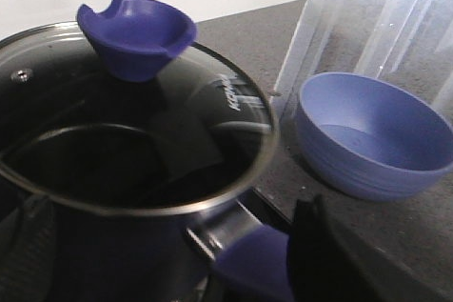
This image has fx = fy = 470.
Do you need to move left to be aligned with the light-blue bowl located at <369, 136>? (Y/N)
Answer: N.
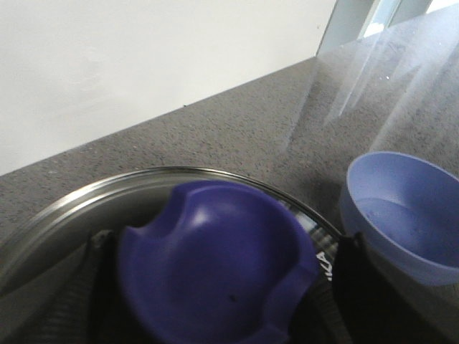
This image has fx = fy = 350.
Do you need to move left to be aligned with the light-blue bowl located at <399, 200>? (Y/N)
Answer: N.
